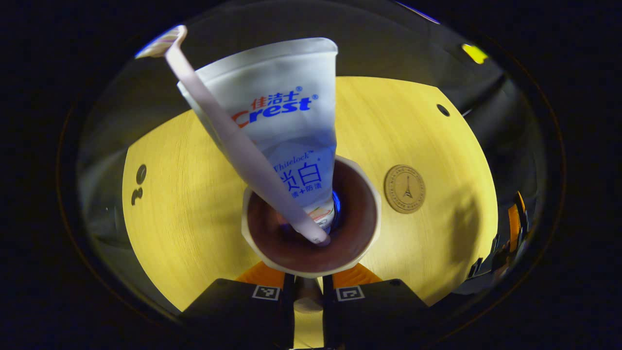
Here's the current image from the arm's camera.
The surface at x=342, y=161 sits 0.08 metres from the camera.
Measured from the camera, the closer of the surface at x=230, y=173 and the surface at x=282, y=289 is the surface at x=282, y=289.
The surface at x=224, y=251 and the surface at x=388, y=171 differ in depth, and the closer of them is the surface at x=224, y=251.
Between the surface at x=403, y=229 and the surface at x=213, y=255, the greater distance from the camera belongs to the surface at x=403, y=229.
